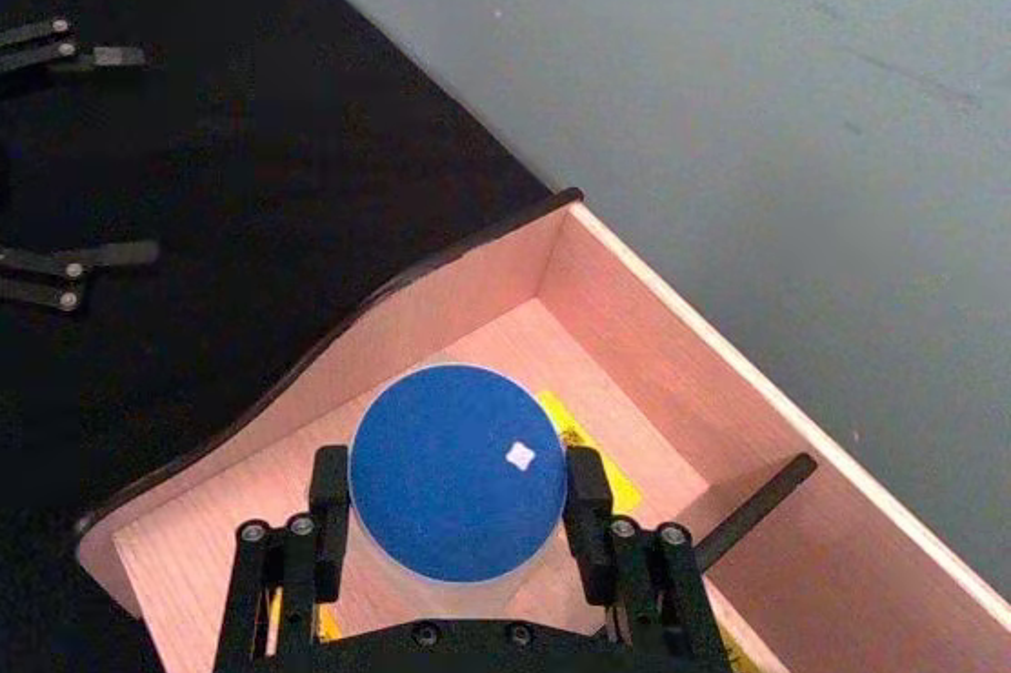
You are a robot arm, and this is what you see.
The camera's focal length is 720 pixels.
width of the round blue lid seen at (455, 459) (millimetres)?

roughly 47 millimetres

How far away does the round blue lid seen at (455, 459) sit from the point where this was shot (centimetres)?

roughly 15.5 centimetres

